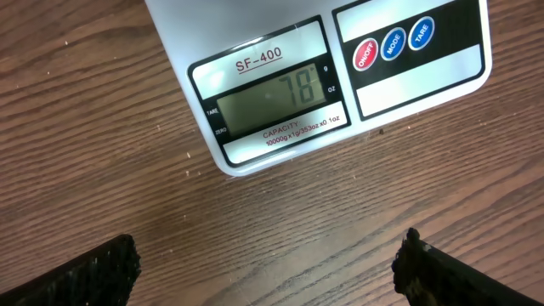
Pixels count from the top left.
Question: quick check: the scale seen at <303, 71> left or right of the tool tip
Answer: right

Question: How much should the hand move up or down, in its own frame, to line up with the scale seen at <303, 71>? No need to be exact.
Answer: up 5 centimetres

Question: The scale seen at <303, 71> — how far ahead of the fingertips along the approach axis? No need to be exact.
Answer: about 7 centimetres

